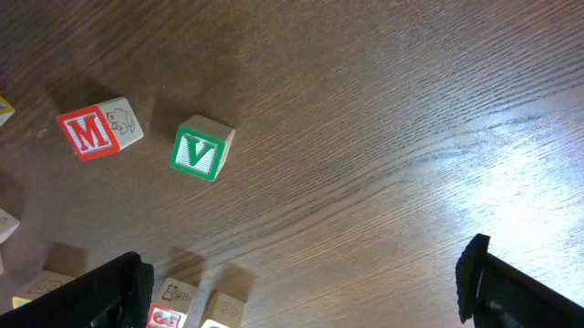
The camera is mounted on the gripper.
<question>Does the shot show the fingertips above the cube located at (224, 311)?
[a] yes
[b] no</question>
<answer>[a]</answer>
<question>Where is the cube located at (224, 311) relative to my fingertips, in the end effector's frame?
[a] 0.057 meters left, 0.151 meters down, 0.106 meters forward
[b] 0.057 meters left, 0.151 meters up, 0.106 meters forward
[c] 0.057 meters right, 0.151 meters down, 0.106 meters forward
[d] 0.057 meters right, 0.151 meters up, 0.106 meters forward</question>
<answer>[a]</answer>
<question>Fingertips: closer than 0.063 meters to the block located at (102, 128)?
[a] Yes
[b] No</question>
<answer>[b]</answer>
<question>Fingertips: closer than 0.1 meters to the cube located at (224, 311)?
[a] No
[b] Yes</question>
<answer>[a]</answer>
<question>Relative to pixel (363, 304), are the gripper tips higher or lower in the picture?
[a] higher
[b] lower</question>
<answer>[a]</answer>
